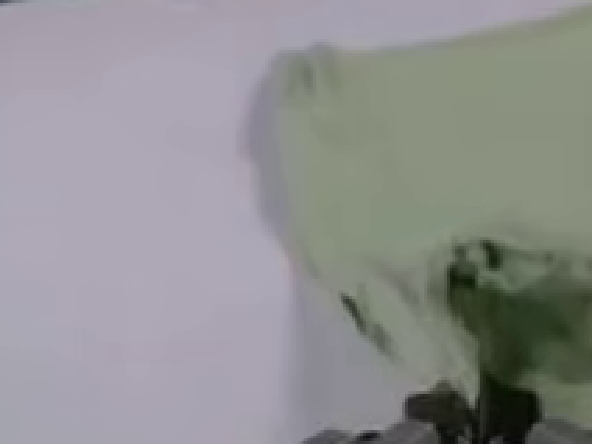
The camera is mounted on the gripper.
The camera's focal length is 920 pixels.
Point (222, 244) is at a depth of 38.2 cm.
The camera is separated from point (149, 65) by 51.4 cm.
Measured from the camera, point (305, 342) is 33.0 cm away.
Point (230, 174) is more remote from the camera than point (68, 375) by 8.0 cm.
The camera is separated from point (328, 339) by 32.7 cm.
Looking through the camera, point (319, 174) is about 39.4 cm away.
